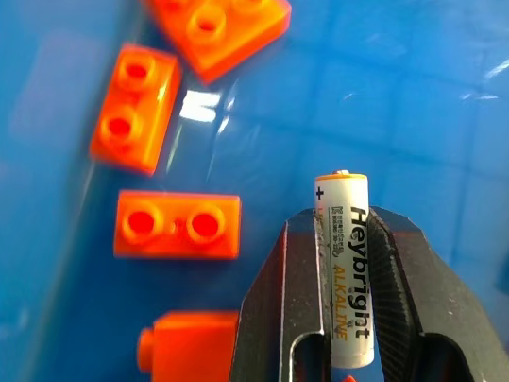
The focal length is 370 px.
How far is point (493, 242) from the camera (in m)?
0.121
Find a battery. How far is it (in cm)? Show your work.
Location: (341, 192)
Opposite edges: (341, 171), (348, 368)
Size in the image = sqrt((348 - 341)^2 + (368 - 171)^2) = 197 px
Physical size ≈ 4.9 cm
Depth = focal length * physical size / size in the image = 370 * 4.9 / 197 = 9.2 cm
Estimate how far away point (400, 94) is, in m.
0.128
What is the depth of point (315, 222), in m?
0.091
